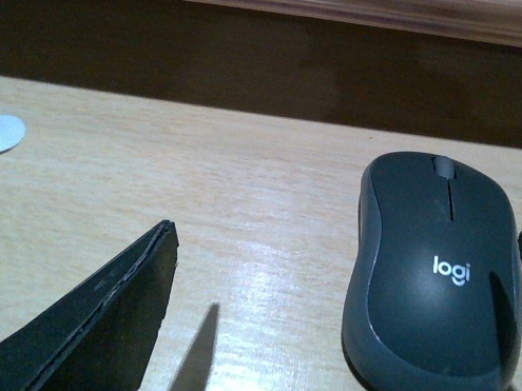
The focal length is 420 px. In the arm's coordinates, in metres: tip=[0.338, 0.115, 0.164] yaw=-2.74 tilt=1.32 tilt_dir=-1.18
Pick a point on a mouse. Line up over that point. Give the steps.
Mouse: at (433, 275)
Spot straight below the gripper: (321, 337)
Error right in the picture ≈ 0.030 m
Error up in the picture ≈ 0.005 m
Picture right, in the arm's axes = (cos(yaw), sin(yaw)) = (cos(-2.74), sin(-2.74)) = (-0.920, -0.391)
Picture up, in the arm's axes = (-sin(yaw), cos(yaw)) = (0.391, -0.920)
Move = error right * picture right + error up * picture up = 0.030 * (-0.920, -0.391) + 0.005 * (0.391, -0.920) = (-0.026, -0.016) m
Target = tip + move = (0.338, 0.115) + (-0.026, -0.016) = (0.312, 0.099) m
Distance to move = sqrt((-0.026)^2 + (-0.016)^2) = 0.031 m
Lined up already (within 0.02 m)? 0.031 >= 0.02, so no
